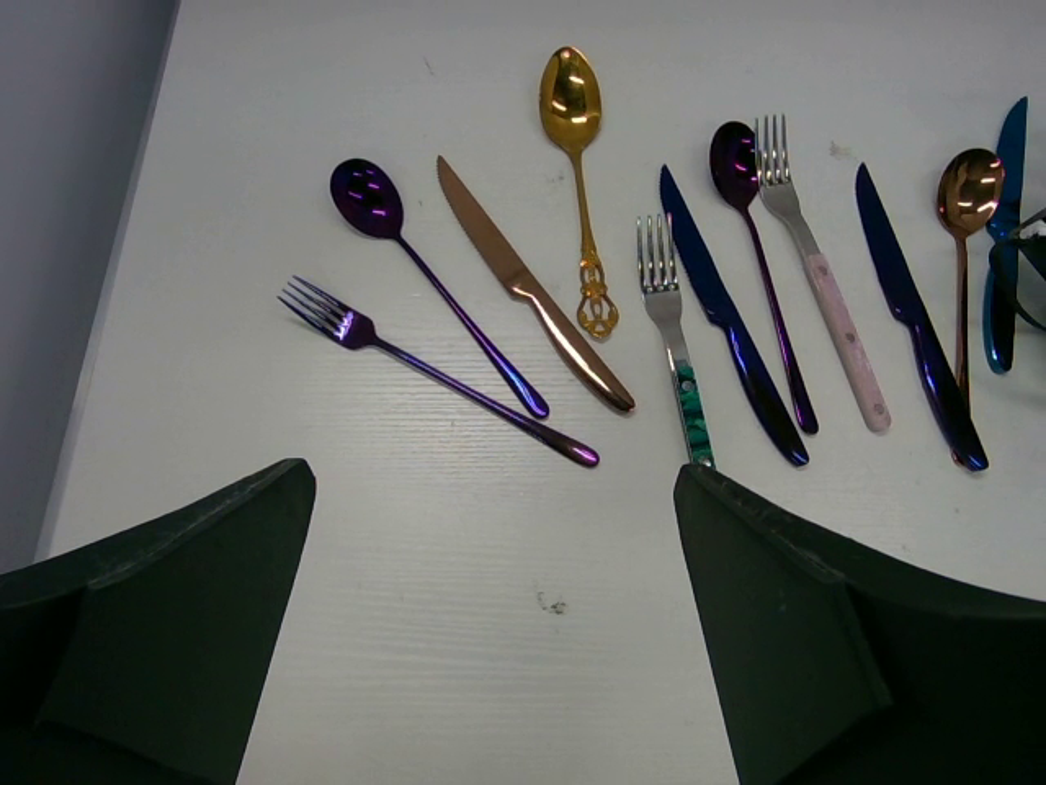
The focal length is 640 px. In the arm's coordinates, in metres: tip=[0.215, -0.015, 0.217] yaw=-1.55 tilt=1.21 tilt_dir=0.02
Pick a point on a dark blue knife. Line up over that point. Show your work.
Dark blue knife: pixel (703, 273)
Going straight down, the gripper lands at: (506, 558)
Gap right in the image ≈ 0.123 m
Gap up in the image ≈ 0.173 m
Image right, in the arm's axes = (cos(yaw), sin(yaw)) = (cos(-1.55), sin(-1.55)) = (0.021, -1.000)
Image up, in the arm's axes = (-sin(yaw), cos(yaw)) = (1.000, 0.021)
Move = gap right · image right + gap up · image up = 0.123 · (0.021, -1.000) + 0.173 · (1.000, 0.021) = (0.176, -0.119) m
New position = tip + move = (0.215, -0.015) + (0.176, -0.119) = (0.391, -0.134) m
Distance to move = √(0.176² + (-0.119)²) = 0.212 m
Already lined up (within 0.02 m)? 0.212 ≥ 0.02, so no
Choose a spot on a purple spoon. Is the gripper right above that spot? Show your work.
Purple spoon: pixel (365, 195)
Going straight down, the gripper lands at: (506, 558)
Gap right in the image ≈ -0.090 m
Gap up in the image ≈ 0.219 m
Image right, in the arm's axes = (cos(yaw), sin(yaw)) = (cos(-1.55), sin(-1.55)) = (0.021, -1.000)
Image up, in the arm's axes = (-sin(yaw), cos(yaw)) = (1.000, 0.021)
Move = gap right · image right + gap up · image up = -0.090 · (0.021, -1.000) + 0.219 · (1.000, 0.021) = (0.217, 0.095) m
New position = tip + move = (0.215, -0.015) + (0.217, 0.095) = (0.432, 0.080) m
Distance to move = √(0.217² + 0.095²) = 0.237 m
Lined up (within 0.02 m)? 0.237 ≥ 0.02, so no
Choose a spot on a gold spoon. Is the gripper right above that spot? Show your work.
Gold spoon: pixel (567, 102)
Going straight down, the gripper lands at: (506, 558)
Gap right in the image ≈ 0.038 m
Gap up in the image ≈ 0.290 m
Image right, in the arm's axes = (cos(yaw), sin(yaw)) = (cos(-1.55), sin(-1.55)) = (0.021, -1.000)
Image up, in the arm's axes = (-sin(yaw), cos(yaw)) = (1.000, 0.021)
Move = gap right · image right + gap up · image up = 0.038 · (0.021, -1.000) + 0.290 · (1.000, 0.021) = (0.291, -0.032) m
New position = tip + move = (0.215, -0.015) + (0.291, -0.032) = (0.506, -0.047) m
Distance to move = √(0.291² + (-0.032)²) = 0.293 m
Lined up (within 0.02 m)? 0.293 ≥ 0.02, so no
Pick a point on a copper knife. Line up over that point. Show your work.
Copper knife: pixel (502, 260)
Going straight down, the gripper lands at: (506, 558)
Gap right in the image ≈ -0.004 m
Gap up in the image ≈ 0.183 m
Image right, in the arm's axes = (cos(yaw), sin(yaw)) = (cos(-1.55), sin(-1.55)) = (0.021, -1.000)
Image up, in the arm's axes = (-sin(yaw), cos(yaw)) = (1.000, 0.021)
Move = gap right · image right + gap up · image up = -0.004 · (0.021, -1.000) + 0.183 · (1.000, 0.021) = (0.183, 0.008) m
New position = tip + move = (0.215, -0.015) + (0.183, 0.008) = (0.398, -0.007) m
Distance to move = √(0.183² + 0.008²) = 0.183 m
Already lined up (within 0.02 m)? 0.183 ≥ 0.02, so no
